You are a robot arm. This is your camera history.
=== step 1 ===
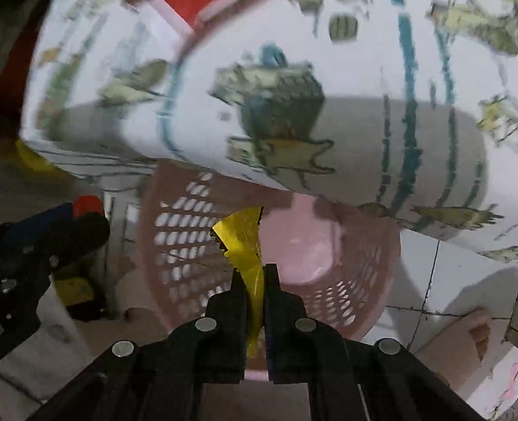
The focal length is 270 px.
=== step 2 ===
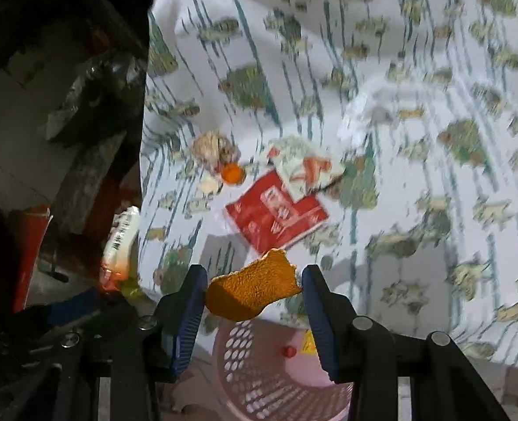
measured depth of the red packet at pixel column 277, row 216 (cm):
30.5
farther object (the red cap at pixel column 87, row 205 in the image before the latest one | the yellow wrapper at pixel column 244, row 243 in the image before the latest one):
red cap
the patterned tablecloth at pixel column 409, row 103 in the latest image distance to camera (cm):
31.1
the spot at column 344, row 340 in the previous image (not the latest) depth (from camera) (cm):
7.4
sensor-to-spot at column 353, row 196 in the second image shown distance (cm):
29.4
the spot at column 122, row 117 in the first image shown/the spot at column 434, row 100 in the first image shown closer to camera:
spot at column 434, row 100 in the first image shown
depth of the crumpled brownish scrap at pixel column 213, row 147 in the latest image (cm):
36.3
